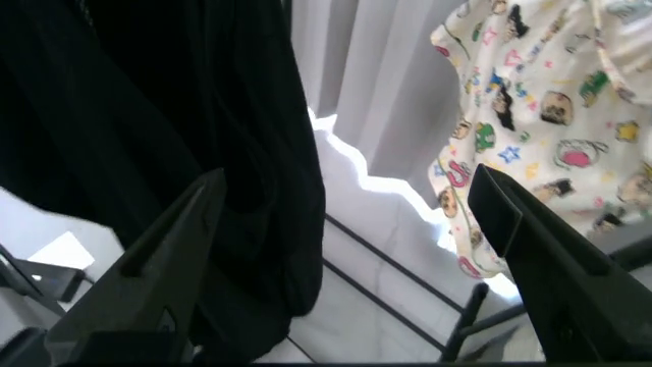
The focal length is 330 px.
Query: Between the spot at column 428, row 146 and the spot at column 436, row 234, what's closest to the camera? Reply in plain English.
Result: That's the spot at column 428, row 146.
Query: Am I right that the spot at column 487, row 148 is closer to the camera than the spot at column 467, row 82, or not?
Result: Yes
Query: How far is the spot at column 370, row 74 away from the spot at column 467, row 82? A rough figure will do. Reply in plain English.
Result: Estimated: 40cm.
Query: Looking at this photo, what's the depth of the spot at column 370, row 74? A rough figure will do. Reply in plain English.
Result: Somewhere near 97cm.
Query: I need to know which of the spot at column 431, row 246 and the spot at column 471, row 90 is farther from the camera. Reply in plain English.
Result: The spot at column 431, row 246, it's more distant.
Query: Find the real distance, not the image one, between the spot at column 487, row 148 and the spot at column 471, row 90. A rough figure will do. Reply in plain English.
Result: ~13cm
